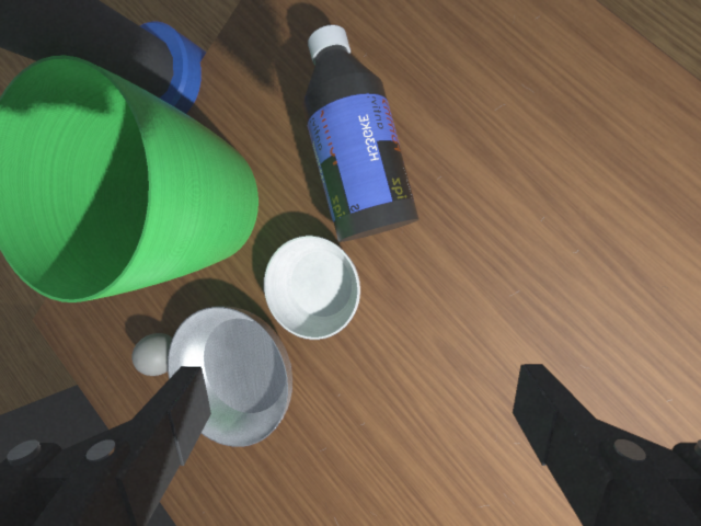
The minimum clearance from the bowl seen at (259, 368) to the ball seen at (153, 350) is 0.009 metres.
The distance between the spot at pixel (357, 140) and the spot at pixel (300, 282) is 0.139 metres.
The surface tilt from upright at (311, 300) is 90 degrees.
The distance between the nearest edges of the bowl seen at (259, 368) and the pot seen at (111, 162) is 0.035 metres.
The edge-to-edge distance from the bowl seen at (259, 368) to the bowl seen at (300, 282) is 0.013 metres.
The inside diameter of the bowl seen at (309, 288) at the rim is 0.083 metres.
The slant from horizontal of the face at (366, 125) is 33 degrees.
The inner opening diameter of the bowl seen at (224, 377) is 0.129 metres.
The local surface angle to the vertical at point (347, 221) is 65 degrees.
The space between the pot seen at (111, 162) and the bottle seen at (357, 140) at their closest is 0.071 metres.
